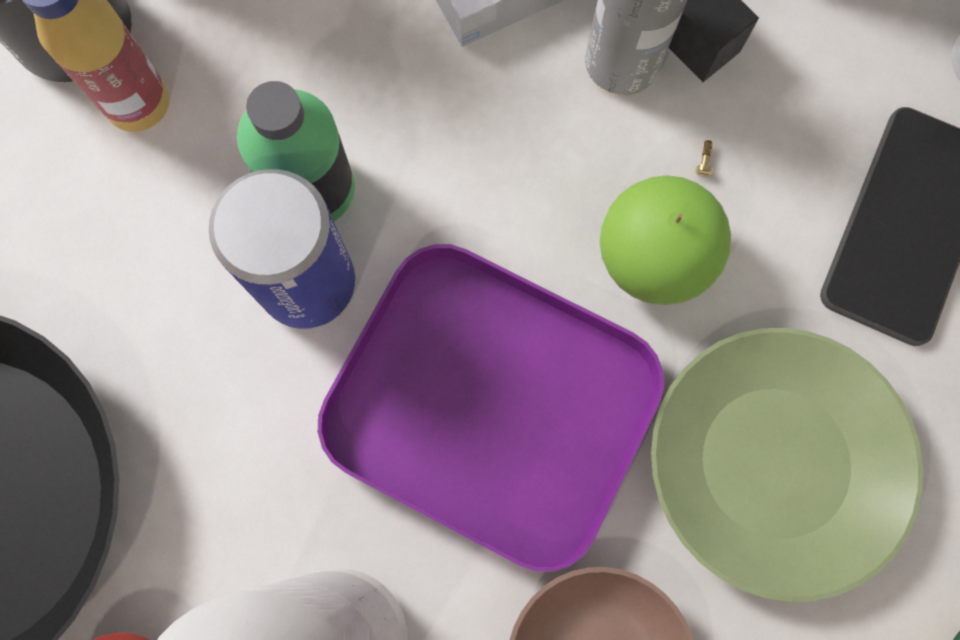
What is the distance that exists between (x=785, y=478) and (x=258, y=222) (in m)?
0.362

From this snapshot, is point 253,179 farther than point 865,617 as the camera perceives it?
No

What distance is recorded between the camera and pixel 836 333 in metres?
0.615

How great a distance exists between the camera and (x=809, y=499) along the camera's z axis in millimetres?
587

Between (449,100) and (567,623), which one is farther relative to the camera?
(449,100)

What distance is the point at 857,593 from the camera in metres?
0.578

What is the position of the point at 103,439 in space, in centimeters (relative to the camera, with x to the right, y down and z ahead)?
(-22.9, 7.3, 56.3)

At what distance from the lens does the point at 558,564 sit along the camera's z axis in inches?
22.12

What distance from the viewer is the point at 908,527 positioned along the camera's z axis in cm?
56.4

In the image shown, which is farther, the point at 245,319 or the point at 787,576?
the point at 245,319

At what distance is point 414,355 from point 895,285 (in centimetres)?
32.2

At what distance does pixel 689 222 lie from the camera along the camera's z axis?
55.3cm

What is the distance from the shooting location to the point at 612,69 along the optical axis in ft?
2.028

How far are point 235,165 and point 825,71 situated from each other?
1.381ft

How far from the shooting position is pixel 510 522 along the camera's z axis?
58.4 cm

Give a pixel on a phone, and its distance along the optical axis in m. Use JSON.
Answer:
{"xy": [902, 232], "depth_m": 0.623}

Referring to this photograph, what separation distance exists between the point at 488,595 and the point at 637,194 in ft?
0.870

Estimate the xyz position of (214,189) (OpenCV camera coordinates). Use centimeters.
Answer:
(-18.2, -9.0, 63.5)

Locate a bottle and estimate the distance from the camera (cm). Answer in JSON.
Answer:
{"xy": [296, 141], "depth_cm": 52.9}
